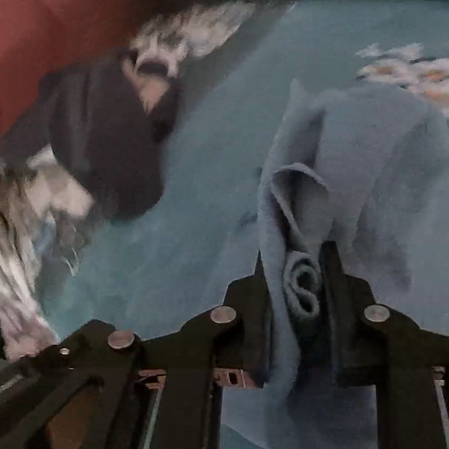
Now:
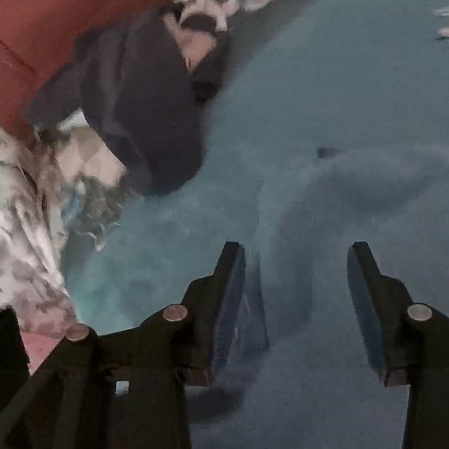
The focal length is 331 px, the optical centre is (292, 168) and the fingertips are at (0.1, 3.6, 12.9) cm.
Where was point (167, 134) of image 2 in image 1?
[130, 168]
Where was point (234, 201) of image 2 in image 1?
[193, 225]
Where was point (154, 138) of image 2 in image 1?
[119, 171]
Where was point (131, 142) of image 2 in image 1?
[98, 175]
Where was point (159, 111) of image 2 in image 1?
[122, 149]
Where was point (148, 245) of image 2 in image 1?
[118, 266]
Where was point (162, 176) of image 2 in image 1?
[127, 206]
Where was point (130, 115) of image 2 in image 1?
[96, 151]
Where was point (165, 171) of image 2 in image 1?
[130, 201]
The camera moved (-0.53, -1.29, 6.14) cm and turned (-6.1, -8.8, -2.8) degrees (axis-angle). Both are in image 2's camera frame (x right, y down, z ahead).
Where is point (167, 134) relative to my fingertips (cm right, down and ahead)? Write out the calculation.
In image 1: (130, 168)
Lens distortion: too large to triangulate
Depth ~ 32.0 cm
Right of the camera ~ -12.9 cm
Down from the camera ~ -3.4 cm
From the fingertips = (right, down, depth) - fingertips = (-12.9, -3.4, 32.0) - (0.1, 3.6, 12.9) = (-13.0, -7.0, 19.1) cm
If I closed now, would that point be between the fingertips? no
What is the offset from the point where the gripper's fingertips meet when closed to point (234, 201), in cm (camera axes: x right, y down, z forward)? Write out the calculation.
In image 1: (193, 225)
Lens distortion: too large to triangulate
Depth ~ 28.4 cm
Right of the camera = (x - centre x) * depth / focal length = (234 - 292) * 28.4 / 331 = -5.0 cm
Down from the camera = (y - centre y) * depth / focal length = (201 - 168) * 28.4 / 331 = 2.8 cm
From the fingertips = (right, down, depth) - fingertips = (-5.0, 2.8, 28.4) - (0.1, 3.6, 12.9) = (-5.1, -0.8, 15.5) cm
If I closed now, would that point be between the fingertips? no
